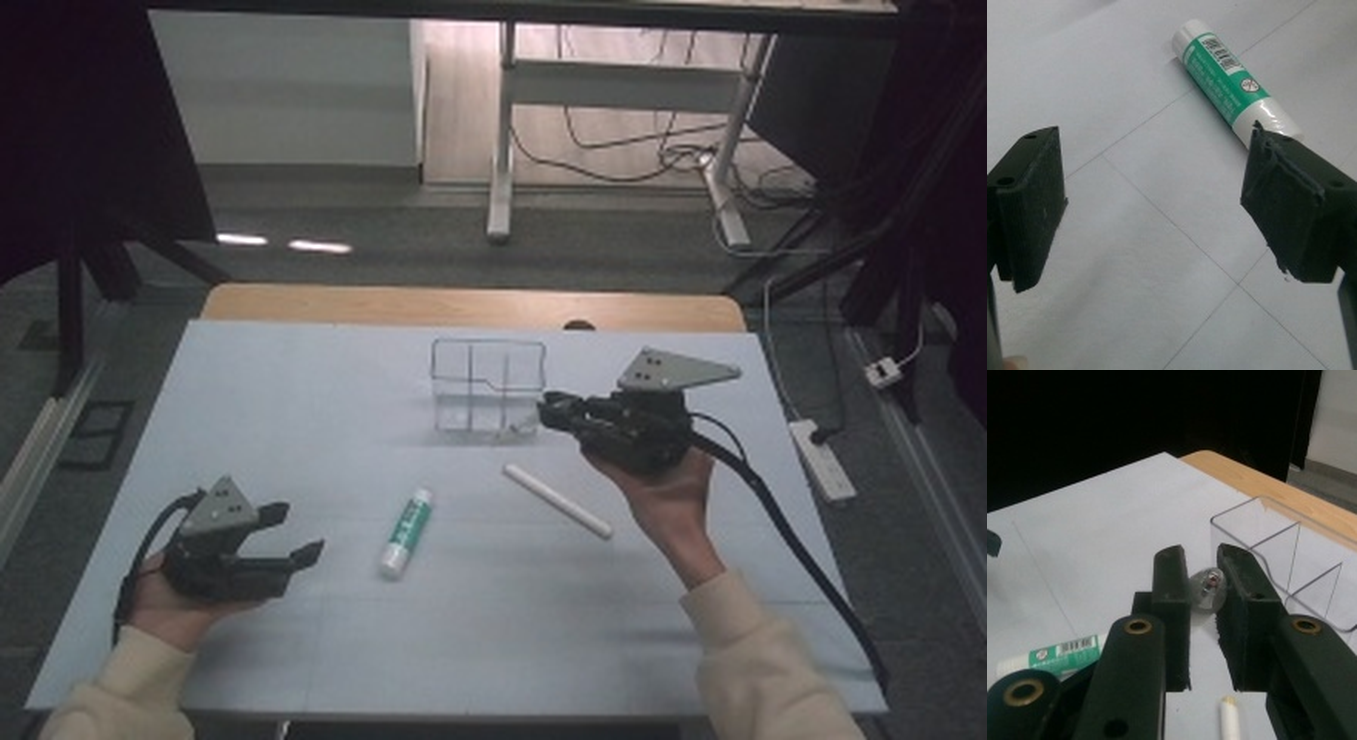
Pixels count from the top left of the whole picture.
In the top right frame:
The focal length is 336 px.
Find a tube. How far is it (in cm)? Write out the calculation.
Position in the image: (1229, 82)
Edges: (1216, 105), (1250, 74)
Apparent span = √((1250 − 1216)² + (105 − 74)²) = 46 px
Actual span ≈ 2.3 cm
Distance = focal length × actual span / apparent span = 336 × 2.3 / 46 = 16.8 cm
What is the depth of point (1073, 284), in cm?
14.3
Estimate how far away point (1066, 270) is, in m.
0.15
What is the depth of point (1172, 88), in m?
0.20
